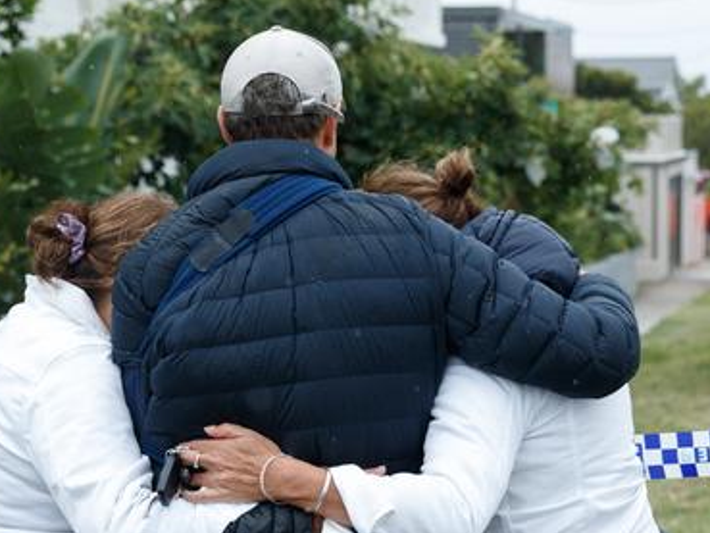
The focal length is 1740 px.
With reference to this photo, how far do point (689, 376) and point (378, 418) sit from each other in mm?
11954

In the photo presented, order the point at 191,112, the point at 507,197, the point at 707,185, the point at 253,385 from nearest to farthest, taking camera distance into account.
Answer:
1. the point at 253,385
2. the point at 191,112
3. the point at 507,197
4. the point at 707,185

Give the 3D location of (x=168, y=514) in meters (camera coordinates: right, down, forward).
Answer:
(-0.29, 0.39, 2.72)

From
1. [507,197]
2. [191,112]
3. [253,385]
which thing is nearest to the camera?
[253,385]

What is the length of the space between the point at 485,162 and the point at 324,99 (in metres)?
11.5

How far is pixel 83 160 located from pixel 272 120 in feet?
23.2

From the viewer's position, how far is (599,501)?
291cm

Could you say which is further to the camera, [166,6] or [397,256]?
[166,6]

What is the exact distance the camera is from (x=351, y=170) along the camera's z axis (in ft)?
43.8

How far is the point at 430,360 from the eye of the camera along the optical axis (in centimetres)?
271

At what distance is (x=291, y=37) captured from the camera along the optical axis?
282 centimetres

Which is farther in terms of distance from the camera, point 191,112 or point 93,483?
point 191,112

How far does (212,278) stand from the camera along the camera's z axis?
105 inches

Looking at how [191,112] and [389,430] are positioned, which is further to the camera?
[191,112]

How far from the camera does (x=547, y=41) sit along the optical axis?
33524 millimetres

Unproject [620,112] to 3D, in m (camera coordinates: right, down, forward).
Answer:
(2.90, -1.68, 19.04)

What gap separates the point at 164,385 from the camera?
2697mm

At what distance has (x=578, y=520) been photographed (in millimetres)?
2893

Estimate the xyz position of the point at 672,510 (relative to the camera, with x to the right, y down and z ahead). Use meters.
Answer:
(1.54, 1.18, 8.42)

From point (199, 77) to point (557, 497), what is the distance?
9.46 meters

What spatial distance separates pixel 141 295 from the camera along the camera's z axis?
2789mm

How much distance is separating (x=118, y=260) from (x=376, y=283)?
2.05ft

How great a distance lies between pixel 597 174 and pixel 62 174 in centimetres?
765
